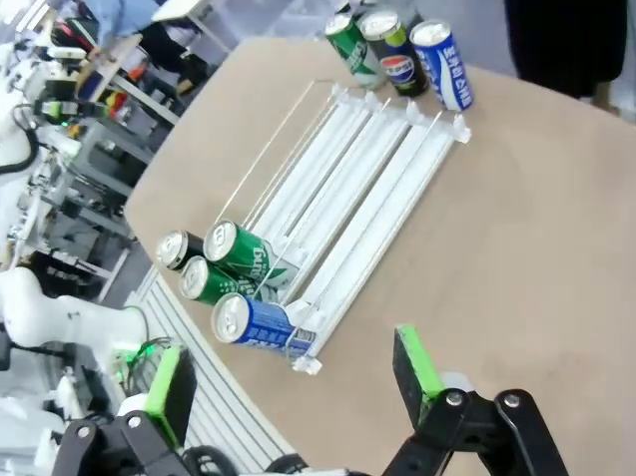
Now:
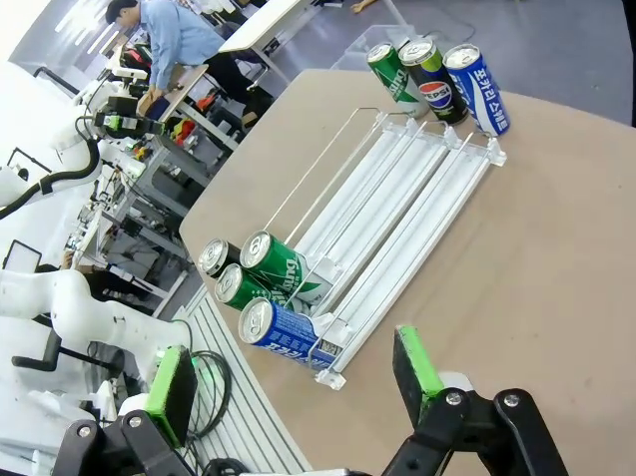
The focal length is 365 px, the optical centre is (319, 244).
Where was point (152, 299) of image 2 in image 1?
[96, 281]
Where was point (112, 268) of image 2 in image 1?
[55, 254]
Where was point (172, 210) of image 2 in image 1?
[109, 186]
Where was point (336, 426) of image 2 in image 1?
[318, 411]
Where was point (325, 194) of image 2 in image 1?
[281, 171]
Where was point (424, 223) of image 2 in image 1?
[390, 201]
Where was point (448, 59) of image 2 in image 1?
[416, 35]
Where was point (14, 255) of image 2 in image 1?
out of view
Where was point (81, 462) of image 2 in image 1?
on the gripper
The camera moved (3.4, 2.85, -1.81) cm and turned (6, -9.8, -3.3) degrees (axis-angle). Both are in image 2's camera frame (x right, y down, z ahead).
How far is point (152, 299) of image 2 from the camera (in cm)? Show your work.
In image 1: (96, 281)
Lens distortion: too large to triangulate
Estimated depth ≈ 281.7 cm
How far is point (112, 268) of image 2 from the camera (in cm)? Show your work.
In image 1: (55, 254)
Lens distortion: too large to triangulate
Estimated depth ≈ 240.9 cm
